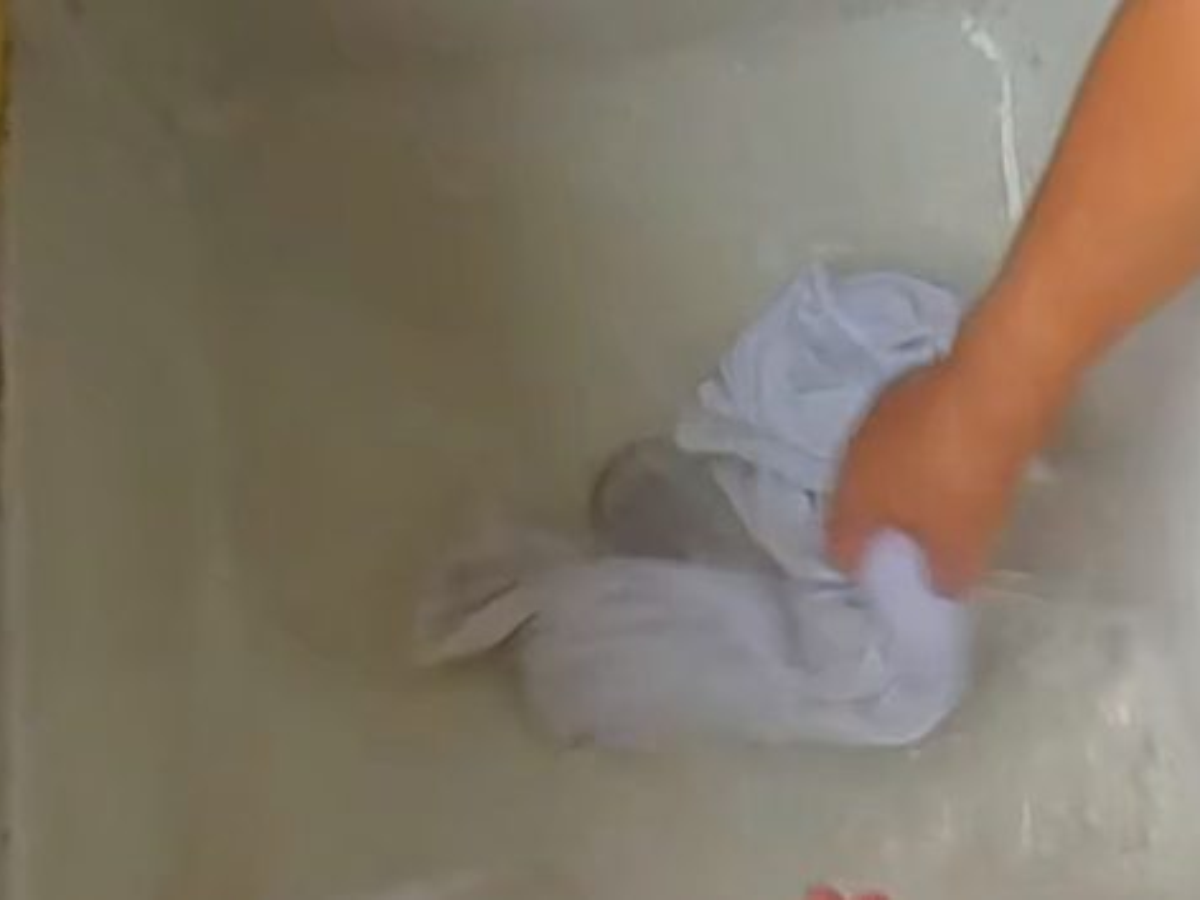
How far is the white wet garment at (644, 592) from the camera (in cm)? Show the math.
Endpoints: (417, 615), (967, 615)
True span ≈ 25.7 cm
Span in the image = 967 − 417 = 550 px
Focal length ≈ 1430 px
Depth = focal length × true span / span in the image = 1430 × 25.7 / 550 = 66.8 cm
